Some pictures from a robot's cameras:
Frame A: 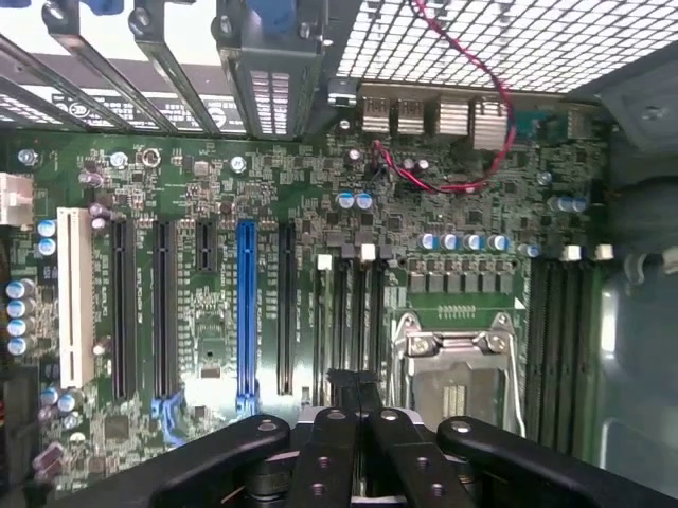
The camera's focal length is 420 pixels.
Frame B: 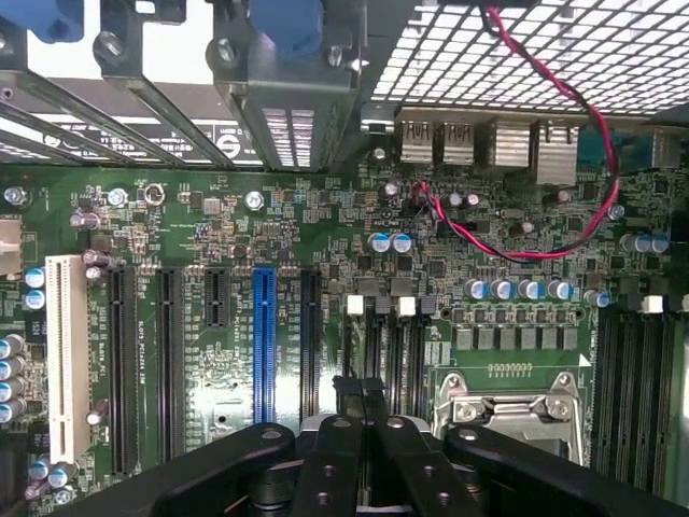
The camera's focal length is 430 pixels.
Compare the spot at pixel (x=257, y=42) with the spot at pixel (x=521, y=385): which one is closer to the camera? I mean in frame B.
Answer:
spot at pixel (x=257, y=42)
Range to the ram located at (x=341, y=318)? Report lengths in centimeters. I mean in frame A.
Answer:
22.6
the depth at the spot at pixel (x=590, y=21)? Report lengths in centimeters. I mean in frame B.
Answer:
9.3
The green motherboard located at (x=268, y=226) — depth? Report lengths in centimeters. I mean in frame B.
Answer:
18.9
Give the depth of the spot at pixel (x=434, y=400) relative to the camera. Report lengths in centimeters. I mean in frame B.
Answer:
19.9
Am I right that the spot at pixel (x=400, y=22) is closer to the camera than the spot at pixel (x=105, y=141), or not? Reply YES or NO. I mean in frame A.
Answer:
YES
